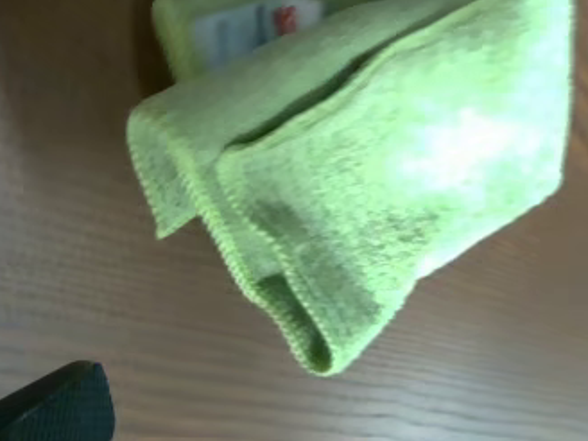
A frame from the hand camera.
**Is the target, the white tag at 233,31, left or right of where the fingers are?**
Easy: left.

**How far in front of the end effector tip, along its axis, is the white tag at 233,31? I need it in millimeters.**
Roughly 93 millimeters.

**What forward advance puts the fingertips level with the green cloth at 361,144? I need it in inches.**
About 4.0 inches, forward only.

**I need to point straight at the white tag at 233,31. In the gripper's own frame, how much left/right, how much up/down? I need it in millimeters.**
Move the gripper 38 millimeters to the left and 40 millimeters up.

